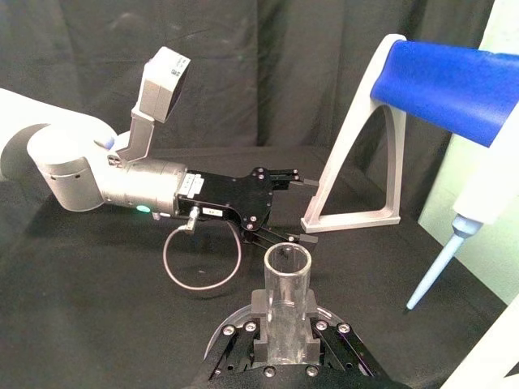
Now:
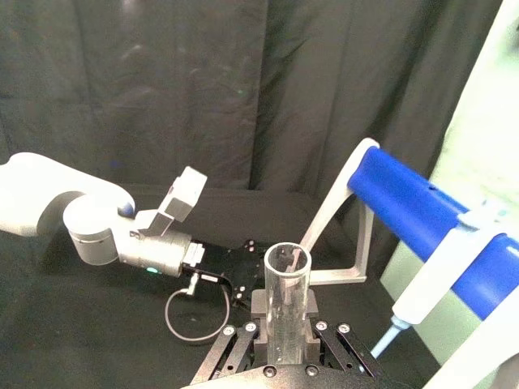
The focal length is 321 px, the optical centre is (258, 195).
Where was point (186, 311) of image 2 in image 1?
[192, 264]
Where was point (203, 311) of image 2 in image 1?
[211, 263]
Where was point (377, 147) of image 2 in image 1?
[404, 39]
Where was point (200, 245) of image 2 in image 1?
[198, 175]
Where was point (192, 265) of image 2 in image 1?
[190, 196]
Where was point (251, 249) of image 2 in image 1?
[261, 176]
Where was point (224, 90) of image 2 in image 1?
[218, 30]
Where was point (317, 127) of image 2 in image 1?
[327, 66]
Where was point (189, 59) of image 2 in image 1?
out of view
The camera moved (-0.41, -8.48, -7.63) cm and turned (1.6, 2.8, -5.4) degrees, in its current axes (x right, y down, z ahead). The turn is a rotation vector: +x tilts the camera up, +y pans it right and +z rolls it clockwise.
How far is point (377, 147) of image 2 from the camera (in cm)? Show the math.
Match in image 1: (404, 39)
Lens distortion: small
Corrected for the turn = (404, 39) rotated by (-1.6, -2.8, 5.4) degrees = (397, 66)
Shift in y = 66 - 147 = -81 px
Pixels from centre = 66 - 195 = -129 px
Depth = (focal length * move down - pixels from centre * move ahead) / shift = (321 * (-8.48) - (-129) * (-7.63)) / (-81) = (-2722.08 - 984.27) / (-81) = -3706.35 / (-81) = 45.8 cm
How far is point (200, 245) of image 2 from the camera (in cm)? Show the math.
Match in image 1: (198, 175)
Lens distortion: small
Corrected for the turn = (198, 175) rotated by (-1.6, -2.8, 5.4) degrees = (183, 177)
Shift in y = 177 - 245 = -68 px
Pixels from centre = 177 - 195 = -18 px
Depth = (focal length * move down - pixels from centre * move ahead) / shift = (321 * (-8.48) - (-18) * (-7.63)) / (-68) = (-2722.08 - 137.34) / (-68) = -2859.42 / (-68) = 42.1 cm
